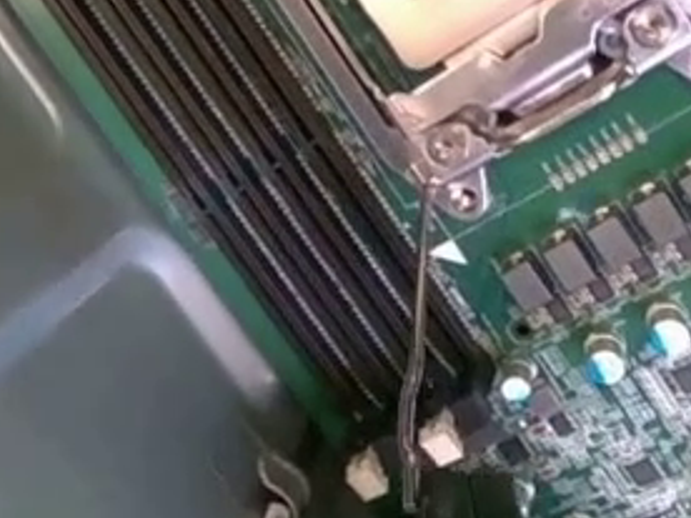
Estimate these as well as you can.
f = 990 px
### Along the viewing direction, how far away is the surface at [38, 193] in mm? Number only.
204

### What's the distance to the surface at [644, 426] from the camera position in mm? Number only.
219

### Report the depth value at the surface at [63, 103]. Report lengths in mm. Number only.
221

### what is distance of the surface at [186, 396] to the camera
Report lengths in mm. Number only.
216

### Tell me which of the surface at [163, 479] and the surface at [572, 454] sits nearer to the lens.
surface at [163, 479]

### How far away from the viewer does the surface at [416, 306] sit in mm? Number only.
216

